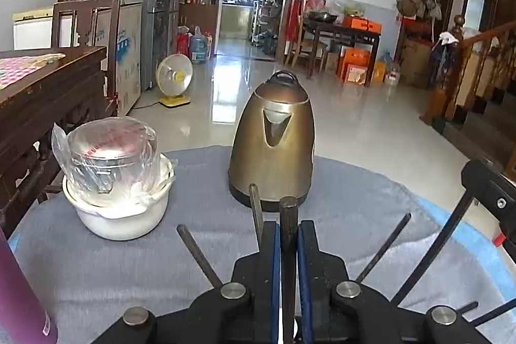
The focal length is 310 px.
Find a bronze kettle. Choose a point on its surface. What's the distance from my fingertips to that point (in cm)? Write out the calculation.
Where the fingertips would meet: pixel (282, 230), depth ≈ 13.1 cm
Bronze kettle: pixel (273, 143), depth ≈ 49.0 cm
Forward = object depth − fingertip depth = 49.0 − 13.1 = 35.9 cm
Right of the fingertips ≈ -1.3 cm
Down from the fingertips ≈ -4.4 cm
Straight-line distance = √(forward² + right² + down²) = √(35.9² + (-1.3)² + (-4.4)²) = 36.2 cm
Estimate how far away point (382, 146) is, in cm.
236.3
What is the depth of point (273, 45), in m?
4.607
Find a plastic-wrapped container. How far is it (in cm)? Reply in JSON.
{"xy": [111, 160], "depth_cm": 35.4}
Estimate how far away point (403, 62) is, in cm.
452.4
